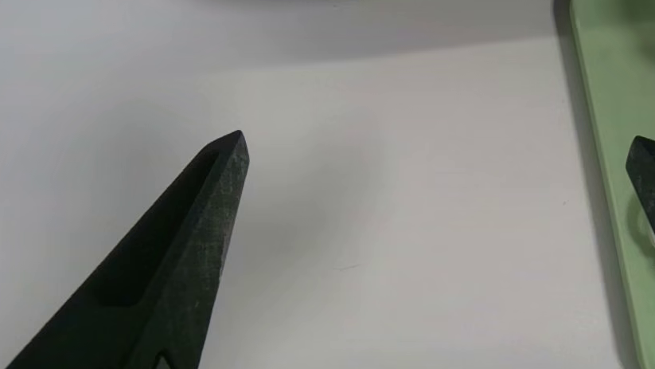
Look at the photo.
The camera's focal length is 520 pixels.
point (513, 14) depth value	12.2 inches.
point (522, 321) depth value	10.6 inches.
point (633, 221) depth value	10.5 inches.
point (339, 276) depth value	11.6 inches.
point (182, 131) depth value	13.1 inches.
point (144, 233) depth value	3.6 inches.
